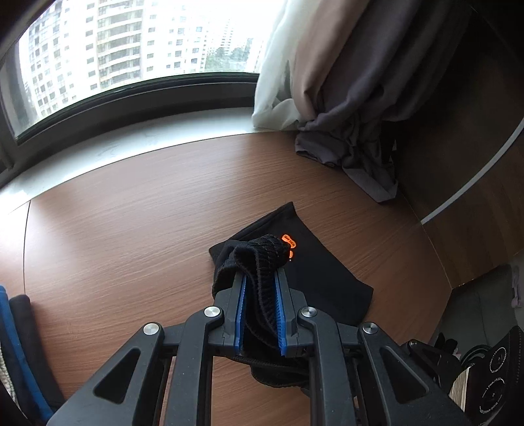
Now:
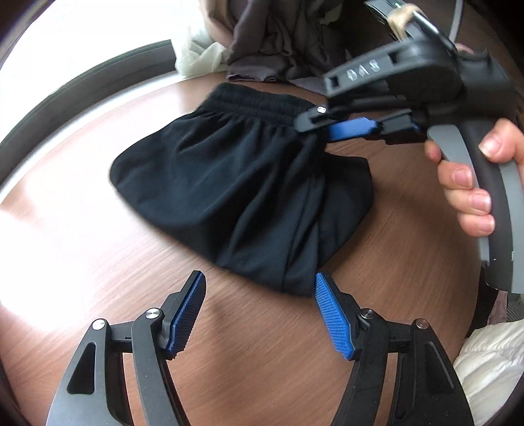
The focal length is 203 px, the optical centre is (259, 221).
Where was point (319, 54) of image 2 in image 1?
[374, 150]
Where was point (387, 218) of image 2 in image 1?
[384, 312]
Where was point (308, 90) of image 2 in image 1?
[354, 182]
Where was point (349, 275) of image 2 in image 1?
hidden
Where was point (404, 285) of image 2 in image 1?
hidden
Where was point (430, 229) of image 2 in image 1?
[405, 318]
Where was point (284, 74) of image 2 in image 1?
[341, 161]
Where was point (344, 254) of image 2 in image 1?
hidden
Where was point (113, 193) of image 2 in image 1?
hidden
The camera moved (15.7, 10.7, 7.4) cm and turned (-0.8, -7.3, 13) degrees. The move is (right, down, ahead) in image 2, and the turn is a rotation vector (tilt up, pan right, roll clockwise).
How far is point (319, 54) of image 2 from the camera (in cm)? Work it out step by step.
In image 1: (374, 150)
Lens distortion: too large to triangulate
Estimated depth ~ 30.3 cm
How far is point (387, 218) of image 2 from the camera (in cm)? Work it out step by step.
In image 1: (384, 312)
Lens distortion: too large to triangulate
Estimated depth ~ 18.8 cm
